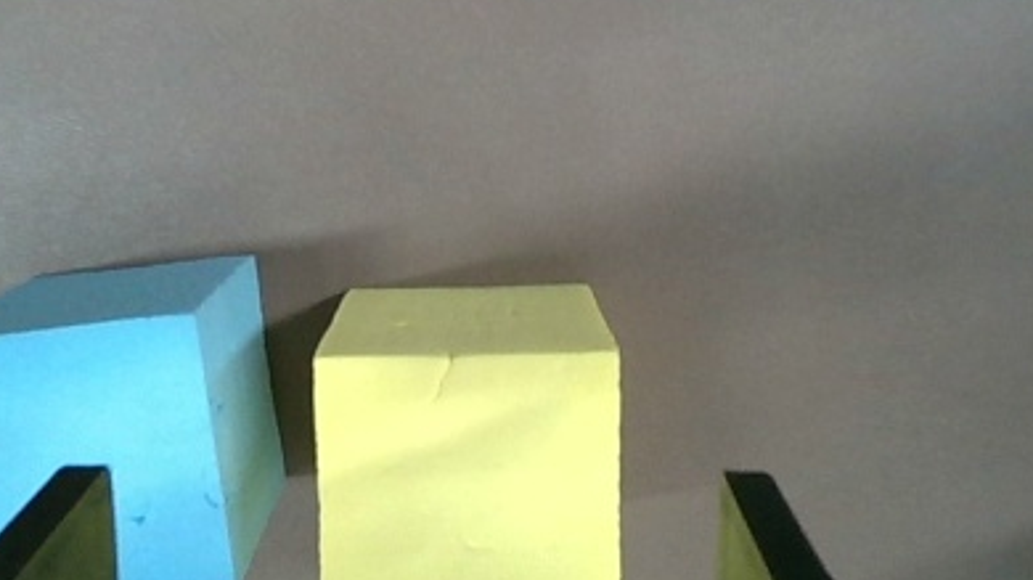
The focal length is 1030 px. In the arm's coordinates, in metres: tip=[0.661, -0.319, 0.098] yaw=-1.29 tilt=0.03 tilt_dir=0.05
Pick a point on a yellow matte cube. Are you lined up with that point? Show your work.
Yellow matte cube: pixel (462, 401)
Going straight down, the gripper lands at: (426, 442)
Gap right in the image ~ 0.008 m
Gap up in the image ~ 0.008 m
Image right, in the arm's axes = (cos(yaw), sin(yaw)) = (cos(-1.29), sin(-1.29)) = (0.277, -0.961)
Image up, in the arm's axes = (-sin(yaw), cos(yaw)) = (0.961, 0.277)
Move = gap right * image right + gap up * image up = 0.008 * (0.277, -0.961) + 0.008 * (0.961, 0.277) = (0.010, -0.005) m
Goal = tip + move = (0.661, -0.319) + (0.010, -0.005) = (0.671, -0.324) m
Length of the move = sqrt(0.010**2 + (-0.005)**2) = 0.011 m
Lined up (within 0.02 m)? 0.011 < 0.02, so yes
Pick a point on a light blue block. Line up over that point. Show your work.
Light blue block: pixel (128, 369)
Going straight down, the gripper lands at: (426, 442)
Gap right in the image ~ -0.059 m
Gap up in the image ~ 0.015 m
Image right, in the arm's axes = (cos(yaw), sin(yaw)) = (cos(-1.29), sin(-1.29)) = (0.277, -0.961)
Image up, in the arm's axes = (-sin(yaw), cos(yaw)) = (0.961, 0.277)
Move = gap right * image right + gap up * image up = -0.059 * (0.277, -0.961) + 0.015 * (0.961, 0.277) = (-0.002, 0.061) m
Goal = tip + move = (0.661, -0.319) + (-0.002, 0.061) = (0.659, -0.258) m
Length of the move = sqrt((-0.002)**2 + 0.061**2) = 0.061 m
Already lined up (within 0.02 m)? 0.061 >= 0.02, so no
